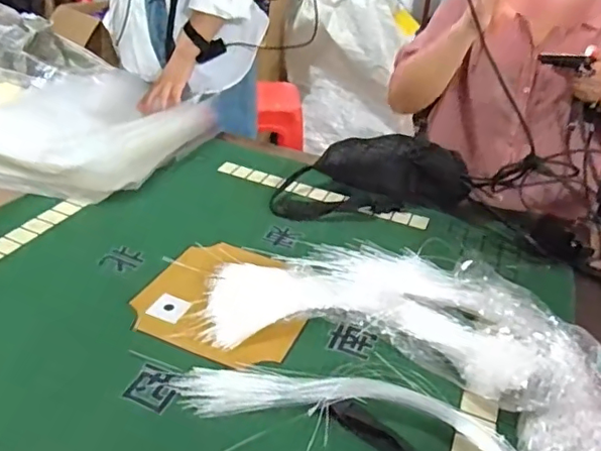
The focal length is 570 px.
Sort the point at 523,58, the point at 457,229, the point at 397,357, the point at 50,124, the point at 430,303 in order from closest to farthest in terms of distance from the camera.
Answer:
the point at 397,357 → the point at 430,303 → the point at 457,229 → the point at 523,58 → the point at 50,124

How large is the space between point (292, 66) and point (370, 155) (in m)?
1.668

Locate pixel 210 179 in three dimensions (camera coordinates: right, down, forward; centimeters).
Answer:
(-16.6, -8.5, 103.2)

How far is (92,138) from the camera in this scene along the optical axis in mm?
944

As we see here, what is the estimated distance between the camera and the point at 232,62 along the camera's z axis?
127.5 cm

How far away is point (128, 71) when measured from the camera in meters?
1.308

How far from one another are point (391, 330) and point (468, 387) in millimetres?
108

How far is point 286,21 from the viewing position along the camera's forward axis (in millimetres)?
2663

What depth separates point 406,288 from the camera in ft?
2.495

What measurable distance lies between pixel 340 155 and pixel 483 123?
0.371 metres

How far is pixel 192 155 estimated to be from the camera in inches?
43.08

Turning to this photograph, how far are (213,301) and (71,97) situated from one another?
2.479ft

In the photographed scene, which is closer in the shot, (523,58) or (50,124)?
(523,58)

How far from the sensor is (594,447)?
1.796 ft

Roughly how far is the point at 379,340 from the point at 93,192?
538 millimetres

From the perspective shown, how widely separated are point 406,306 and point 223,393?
0.260 metres

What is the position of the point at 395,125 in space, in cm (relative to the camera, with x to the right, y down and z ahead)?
(43.5, -45.6, 256.7)

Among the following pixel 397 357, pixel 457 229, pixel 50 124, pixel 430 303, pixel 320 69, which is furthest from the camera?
pixel 320 69

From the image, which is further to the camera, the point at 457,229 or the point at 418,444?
the point at 457,229

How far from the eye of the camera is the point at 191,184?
1.011 meters

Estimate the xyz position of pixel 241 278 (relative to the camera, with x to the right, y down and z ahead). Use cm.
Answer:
(-7.8, 7.1, 75.3)

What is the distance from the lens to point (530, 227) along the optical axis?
3.049 feet

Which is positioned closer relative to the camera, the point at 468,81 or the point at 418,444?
the point at 418,444
